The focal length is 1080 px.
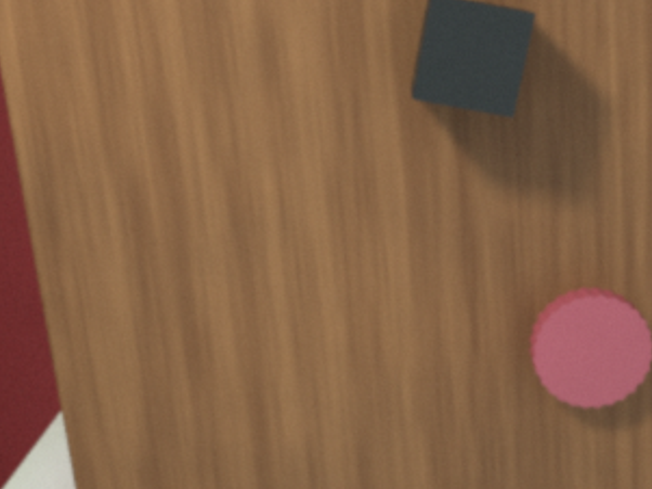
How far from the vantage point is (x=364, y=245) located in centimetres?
44.0

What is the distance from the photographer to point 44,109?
0.434m

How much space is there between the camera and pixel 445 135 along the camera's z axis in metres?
0.427

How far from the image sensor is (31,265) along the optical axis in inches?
45.11

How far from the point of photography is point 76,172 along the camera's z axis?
0.439 metres

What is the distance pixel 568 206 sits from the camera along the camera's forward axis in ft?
1.414
